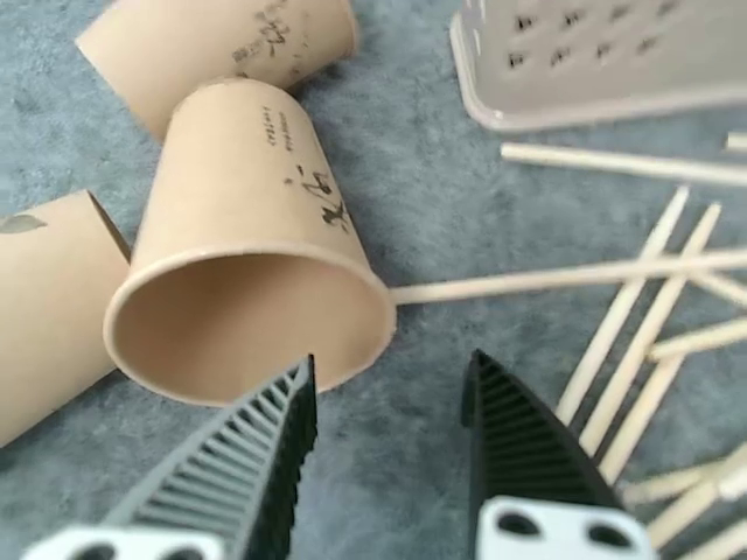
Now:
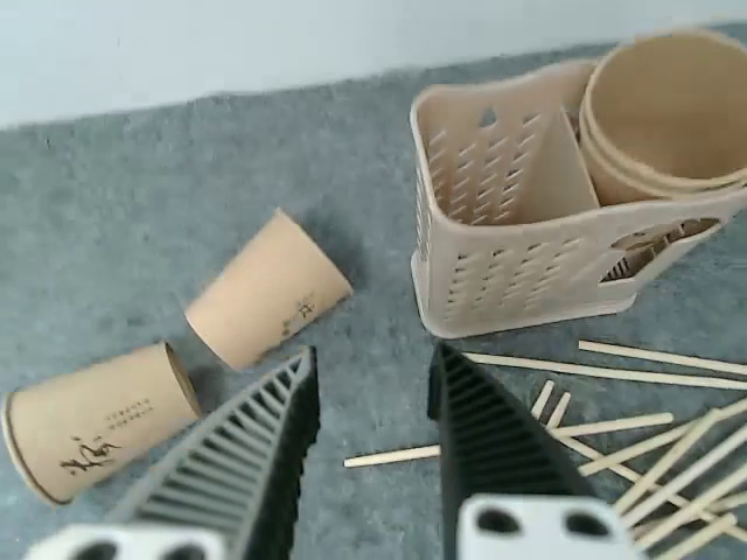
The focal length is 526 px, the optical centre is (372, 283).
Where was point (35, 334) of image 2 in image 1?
out of view
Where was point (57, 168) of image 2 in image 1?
out of view
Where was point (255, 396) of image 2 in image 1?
on the gripper
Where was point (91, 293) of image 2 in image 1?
out of view
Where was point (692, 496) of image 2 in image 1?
out of view
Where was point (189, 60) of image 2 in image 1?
out of view
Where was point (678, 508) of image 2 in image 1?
out of view
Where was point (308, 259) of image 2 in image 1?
out of view
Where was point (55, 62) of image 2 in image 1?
out of view
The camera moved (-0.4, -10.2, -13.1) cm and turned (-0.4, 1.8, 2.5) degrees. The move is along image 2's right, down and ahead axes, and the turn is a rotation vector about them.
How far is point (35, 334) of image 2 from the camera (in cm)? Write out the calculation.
In image 1: out of view, so can't triangulate
Depth ≈ 39.4 cm
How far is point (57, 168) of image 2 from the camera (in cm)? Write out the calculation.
In image 1: out of view, so can't triangulate
Depth ≈ 44.4 cm
